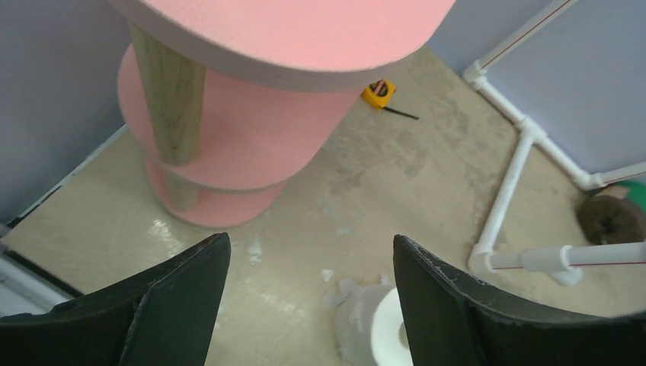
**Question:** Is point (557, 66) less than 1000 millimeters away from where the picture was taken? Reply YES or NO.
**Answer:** YES

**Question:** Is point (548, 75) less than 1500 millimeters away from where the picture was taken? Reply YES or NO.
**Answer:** YES

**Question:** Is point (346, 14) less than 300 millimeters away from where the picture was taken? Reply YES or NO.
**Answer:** YES

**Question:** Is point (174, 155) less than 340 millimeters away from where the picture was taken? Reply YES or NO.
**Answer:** YES

